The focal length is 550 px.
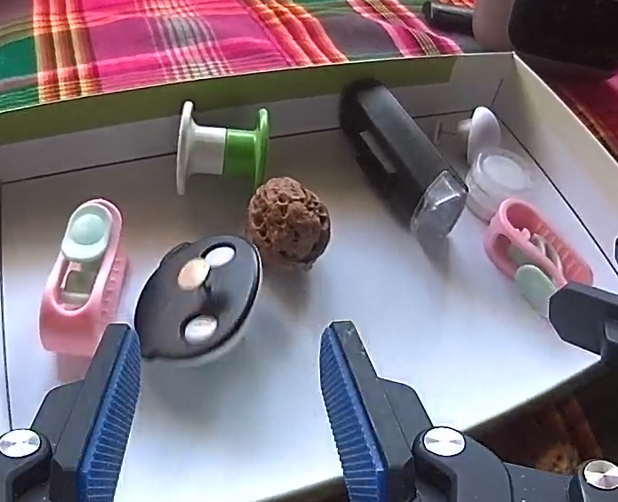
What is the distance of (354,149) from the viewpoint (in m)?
0.231

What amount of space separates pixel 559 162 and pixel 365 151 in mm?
98

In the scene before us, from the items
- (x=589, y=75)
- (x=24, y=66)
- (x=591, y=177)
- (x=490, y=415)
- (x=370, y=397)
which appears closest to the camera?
(x=370, y=397)

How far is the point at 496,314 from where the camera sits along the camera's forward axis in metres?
0.193

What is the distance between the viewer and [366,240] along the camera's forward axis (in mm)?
203

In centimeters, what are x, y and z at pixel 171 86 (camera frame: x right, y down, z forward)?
(-4.9, -6.0, 18.8)

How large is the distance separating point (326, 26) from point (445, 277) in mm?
172

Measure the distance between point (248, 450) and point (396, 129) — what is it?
0.126m

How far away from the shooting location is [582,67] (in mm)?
295

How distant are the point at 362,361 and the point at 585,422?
0.117 m

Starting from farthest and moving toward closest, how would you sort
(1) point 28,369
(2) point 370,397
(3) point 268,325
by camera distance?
1. (3) point 268,325
2. (1) point 28,369
3. (2) point 370,397

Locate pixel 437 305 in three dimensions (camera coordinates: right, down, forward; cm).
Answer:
(4.6, 2.0, 19.1)

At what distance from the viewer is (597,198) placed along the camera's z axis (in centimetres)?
21.8

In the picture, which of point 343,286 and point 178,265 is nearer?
point 178,265

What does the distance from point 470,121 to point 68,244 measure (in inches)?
6.58

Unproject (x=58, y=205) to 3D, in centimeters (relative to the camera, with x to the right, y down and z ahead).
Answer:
(-9.3, -1.6, 18.8)

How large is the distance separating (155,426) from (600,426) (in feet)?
0.497

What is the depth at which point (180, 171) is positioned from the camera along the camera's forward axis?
180 millimetres

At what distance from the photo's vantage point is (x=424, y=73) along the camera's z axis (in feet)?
0.757

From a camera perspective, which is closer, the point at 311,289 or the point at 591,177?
the point at 311,289

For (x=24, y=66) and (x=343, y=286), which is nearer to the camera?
(x=343, y=286)

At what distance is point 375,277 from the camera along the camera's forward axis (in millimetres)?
193

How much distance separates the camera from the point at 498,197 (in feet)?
0.685
